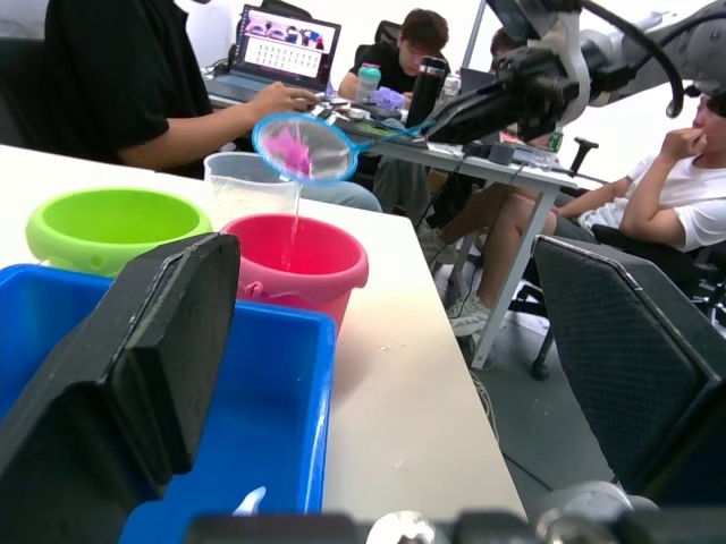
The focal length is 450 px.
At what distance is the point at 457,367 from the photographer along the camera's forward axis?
394 mm

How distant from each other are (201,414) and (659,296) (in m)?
0.07

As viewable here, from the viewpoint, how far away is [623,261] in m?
0.07

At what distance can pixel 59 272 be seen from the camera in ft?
0.87

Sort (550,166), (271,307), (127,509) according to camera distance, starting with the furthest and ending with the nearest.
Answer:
(550,166) > (271,307) > (127,509)

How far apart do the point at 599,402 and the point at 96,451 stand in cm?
7.5

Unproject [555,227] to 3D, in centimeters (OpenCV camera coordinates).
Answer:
(61.6, -14.1, 143.6)

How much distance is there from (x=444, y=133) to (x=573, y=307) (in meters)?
0.26

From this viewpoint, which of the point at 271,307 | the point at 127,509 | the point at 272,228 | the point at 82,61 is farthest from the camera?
the point at 82,61

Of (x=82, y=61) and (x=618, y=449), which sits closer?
(x=618, y=449)

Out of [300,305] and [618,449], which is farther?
[300,305]

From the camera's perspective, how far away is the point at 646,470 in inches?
2.54

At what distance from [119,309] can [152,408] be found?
14mm

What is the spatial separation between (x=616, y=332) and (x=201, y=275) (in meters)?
0.07

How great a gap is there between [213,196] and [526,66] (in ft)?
0.97

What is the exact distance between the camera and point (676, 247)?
1266 millimetres

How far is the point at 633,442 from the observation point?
0.218 feet

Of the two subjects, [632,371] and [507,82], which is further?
[507,82]

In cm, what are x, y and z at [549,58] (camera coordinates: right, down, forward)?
(12.0, -13.7, 28.6)

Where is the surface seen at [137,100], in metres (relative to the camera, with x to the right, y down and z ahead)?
(-0.401, -0.304, 0.791)

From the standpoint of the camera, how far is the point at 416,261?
21.93 inches

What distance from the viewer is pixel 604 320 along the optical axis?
0.237ft

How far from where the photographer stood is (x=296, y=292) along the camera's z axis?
0.953 ft
